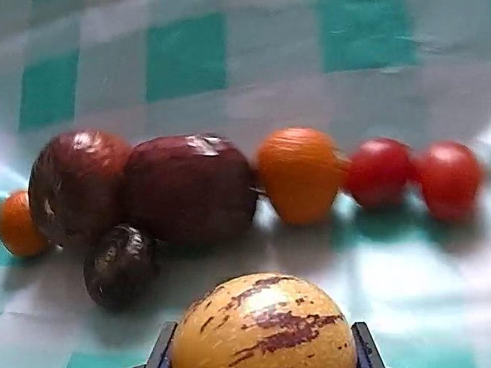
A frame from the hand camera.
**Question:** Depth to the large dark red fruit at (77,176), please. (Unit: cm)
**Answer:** Seen from the camera, the large dark red fruit at (77,176) lies at a depth of 20.6 cm.

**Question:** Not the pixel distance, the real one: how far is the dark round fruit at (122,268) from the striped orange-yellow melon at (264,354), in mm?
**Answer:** Straight-line distance, the dark round fruit at (122,268) to the striped orange-yellow melon at (264,354): 121 mm.

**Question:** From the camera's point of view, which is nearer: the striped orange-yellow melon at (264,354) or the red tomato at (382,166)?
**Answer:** Between the red tomato at (382,166) and the striped orange-yellow melon at (264,354), the nearer to the camera turns out to be the striped orange-yellow melon.

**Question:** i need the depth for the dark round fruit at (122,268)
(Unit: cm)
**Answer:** The dark round fruit at (122,268) appears at a camera distance of 19.2 cm.

